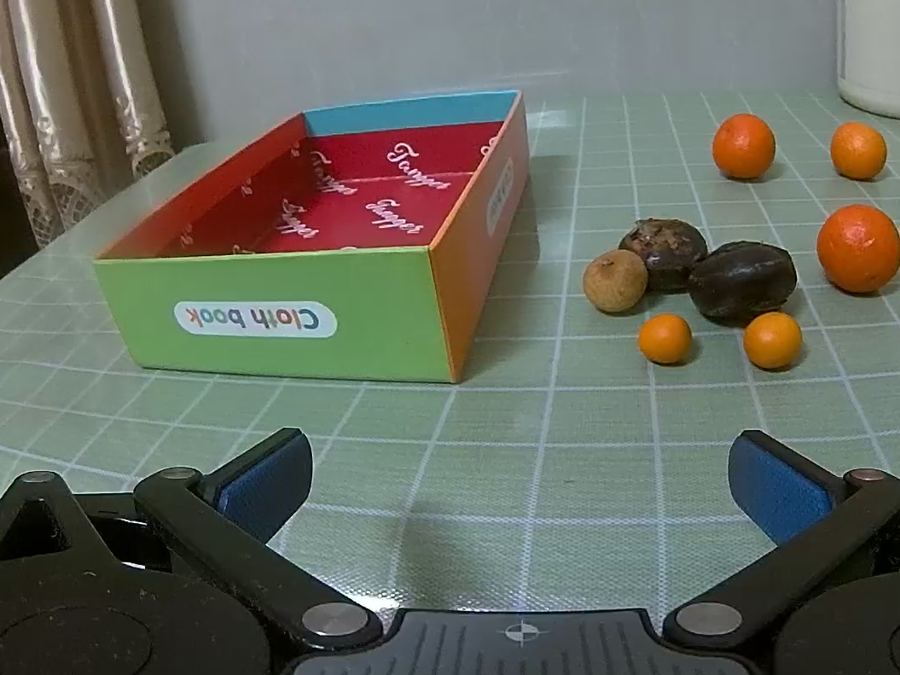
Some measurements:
<question>the tan round fruit located at (x=615, y=279) how wide</question>
<answer>1.1 inches.</answer>
<question>Do you think the tan round fruit located at (x=615, y=279) or the colourful box located at (x=335, y=282) is closer to the camera?</question>
<answer>The colourful box.</answer>
